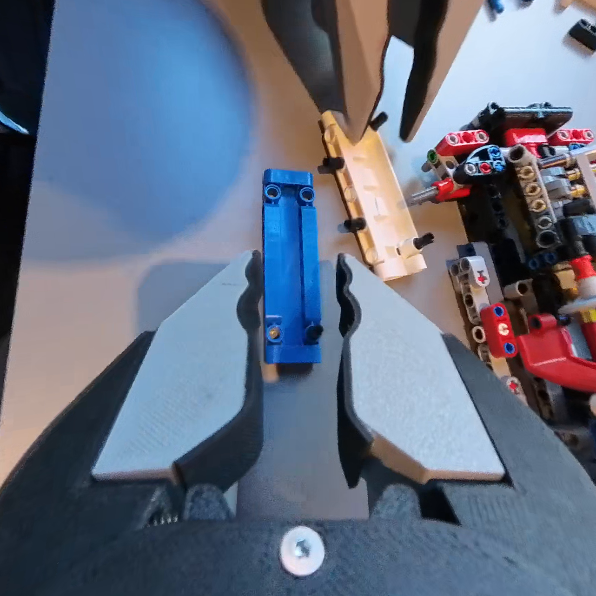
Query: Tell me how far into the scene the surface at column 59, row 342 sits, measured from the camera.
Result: 5.7 in.
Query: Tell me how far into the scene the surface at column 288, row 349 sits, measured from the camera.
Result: 6.1 in.
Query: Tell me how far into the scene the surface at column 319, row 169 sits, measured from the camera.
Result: 7.2 in.
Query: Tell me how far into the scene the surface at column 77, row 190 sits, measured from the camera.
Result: 6.3 in.
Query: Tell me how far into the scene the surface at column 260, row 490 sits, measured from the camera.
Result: 5.8 in.
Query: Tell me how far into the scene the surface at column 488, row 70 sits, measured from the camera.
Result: 8.8 in.
